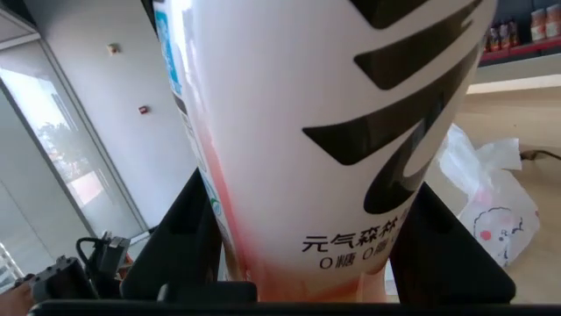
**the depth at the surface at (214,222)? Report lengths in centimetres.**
8.9 centimetres

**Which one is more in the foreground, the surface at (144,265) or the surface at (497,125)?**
the surface at (144,265)

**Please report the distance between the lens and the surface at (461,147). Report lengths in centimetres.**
43.6 centimetres

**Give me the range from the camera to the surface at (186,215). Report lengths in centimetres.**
8.9 centimetres

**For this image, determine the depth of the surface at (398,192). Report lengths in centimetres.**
6.9 centimetres

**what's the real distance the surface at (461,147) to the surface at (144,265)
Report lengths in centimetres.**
47.9 centimetres

